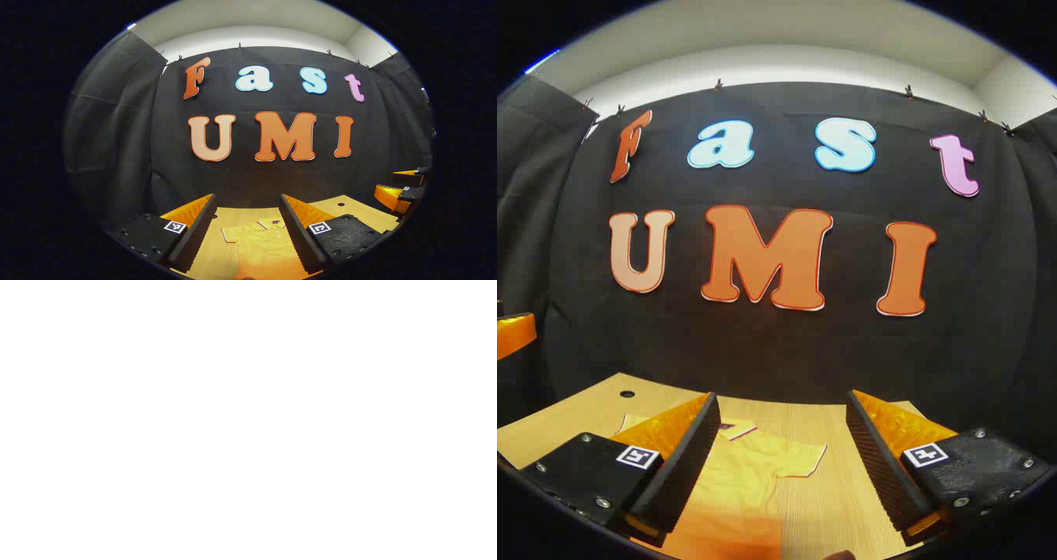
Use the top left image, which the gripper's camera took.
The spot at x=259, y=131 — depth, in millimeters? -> Estimated at 759 mm.
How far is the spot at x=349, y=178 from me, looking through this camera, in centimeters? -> 69.7 cm or so.
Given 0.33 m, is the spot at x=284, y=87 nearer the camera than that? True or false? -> false
